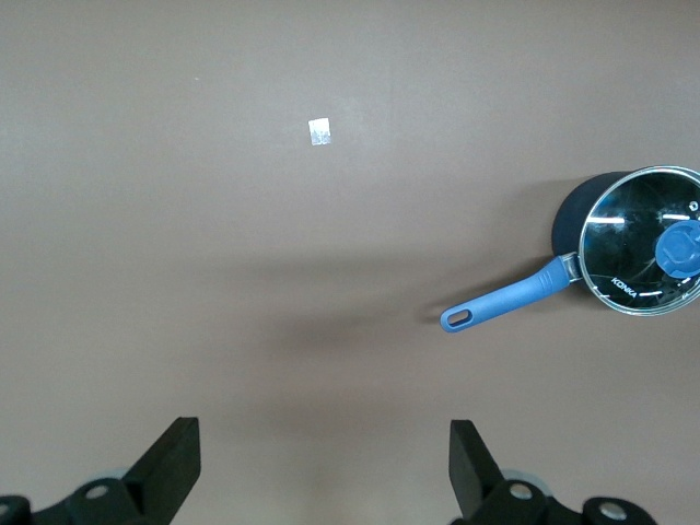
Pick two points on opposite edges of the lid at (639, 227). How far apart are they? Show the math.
Physical size ≈ 17.0 cm
Edge pixels: (639, 171), (639, 314)
Apparent size = 314 − 171 = 143 px
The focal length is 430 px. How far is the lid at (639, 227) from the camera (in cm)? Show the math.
Distance = focal length × physical size ÷ apparent size = 430 × 17.0 ÷ 143 = 51.1 cm
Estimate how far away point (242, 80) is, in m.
0.51
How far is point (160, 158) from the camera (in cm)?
53.4
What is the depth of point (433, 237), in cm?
55.5
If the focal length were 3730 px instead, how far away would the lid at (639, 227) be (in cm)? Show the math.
Distance = focal length × physical size ÷ apparent size = 3730 × 17.0 ÷ 143 = 443.4 cm
